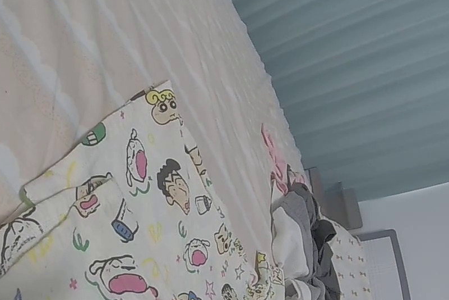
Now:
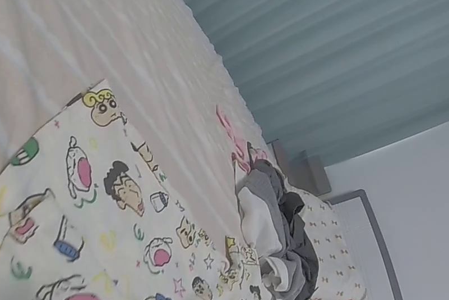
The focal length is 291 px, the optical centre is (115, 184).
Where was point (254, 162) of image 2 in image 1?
[291, 184]
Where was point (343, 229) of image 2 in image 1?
[368, 267]
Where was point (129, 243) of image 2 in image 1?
[173, 238]
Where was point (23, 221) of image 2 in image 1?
[88, 196]
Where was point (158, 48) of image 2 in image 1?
[214, 59]
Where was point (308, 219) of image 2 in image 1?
[335, 251]
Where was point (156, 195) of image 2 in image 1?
[200, 198]
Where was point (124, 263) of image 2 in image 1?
[166, 256]
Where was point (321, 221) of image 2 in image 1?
[348, 256]
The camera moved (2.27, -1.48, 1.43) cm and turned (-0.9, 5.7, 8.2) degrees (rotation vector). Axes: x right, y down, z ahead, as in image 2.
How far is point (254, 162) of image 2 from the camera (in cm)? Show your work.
Same point in image 1: (291, 184)
Lens distortion: too large to triangulate
Estimated depth ~ 80.7 cm
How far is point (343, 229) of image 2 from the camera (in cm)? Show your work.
Same point in image 1: (368, 267)
Lens distortion: too large to triangulate
Estimated depth ~ 145.0 cm
